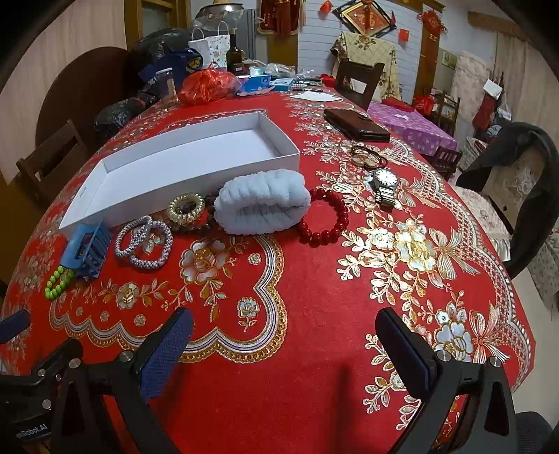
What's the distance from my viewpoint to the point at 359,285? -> 16.2 cm
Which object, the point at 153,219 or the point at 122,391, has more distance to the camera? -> The point at 153,219
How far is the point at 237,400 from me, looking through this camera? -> 11.0 cm
